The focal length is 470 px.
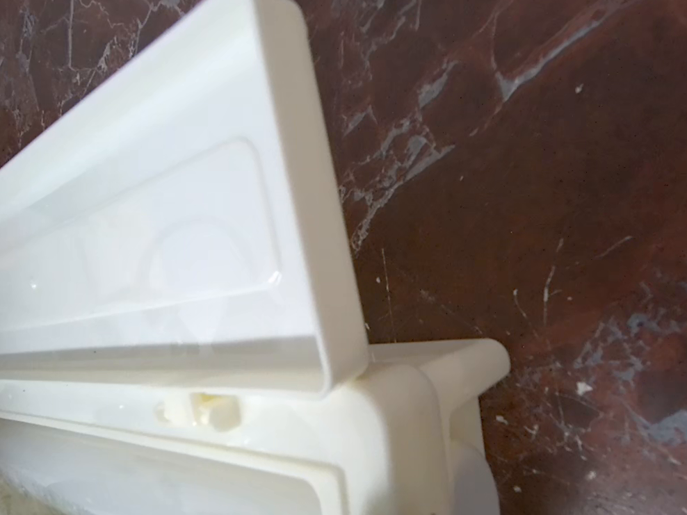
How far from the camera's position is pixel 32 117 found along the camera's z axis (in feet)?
1.359

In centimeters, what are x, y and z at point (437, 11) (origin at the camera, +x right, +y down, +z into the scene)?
(3.3, -7.9, 16.2)

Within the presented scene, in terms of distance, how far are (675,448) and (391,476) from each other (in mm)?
87

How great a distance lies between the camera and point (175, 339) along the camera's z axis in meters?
0.137

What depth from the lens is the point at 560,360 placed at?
0.453 ft

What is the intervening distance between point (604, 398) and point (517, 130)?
81 mm

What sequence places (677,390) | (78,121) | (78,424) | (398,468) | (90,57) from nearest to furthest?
(398,468) → (677,390) → (78,121) → (78,424) → (90,57)

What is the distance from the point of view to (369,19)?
7.16 inches

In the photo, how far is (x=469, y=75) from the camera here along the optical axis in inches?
6.11

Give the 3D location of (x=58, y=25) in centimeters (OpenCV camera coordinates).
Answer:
(-20.2, -15.4, 36.9)

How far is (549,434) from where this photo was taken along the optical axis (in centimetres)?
14.1

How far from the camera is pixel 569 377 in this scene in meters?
0.136

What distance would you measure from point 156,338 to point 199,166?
0.191 feet

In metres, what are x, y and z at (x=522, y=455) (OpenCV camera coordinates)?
(0.060, 0.061, 0.147)

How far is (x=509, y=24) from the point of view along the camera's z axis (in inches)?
5.73

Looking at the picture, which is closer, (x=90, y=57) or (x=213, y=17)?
(x=213, y=17)

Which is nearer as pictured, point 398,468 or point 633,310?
point 398,468

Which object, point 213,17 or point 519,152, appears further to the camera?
point 519,152

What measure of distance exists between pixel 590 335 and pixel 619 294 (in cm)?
1.4

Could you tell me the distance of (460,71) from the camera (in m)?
0.157

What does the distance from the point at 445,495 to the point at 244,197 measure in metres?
0.072

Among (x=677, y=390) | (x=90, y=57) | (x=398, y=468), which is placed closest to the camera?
(x=398, y=468)

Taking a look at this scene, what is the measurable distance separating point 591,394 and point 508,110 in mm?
86
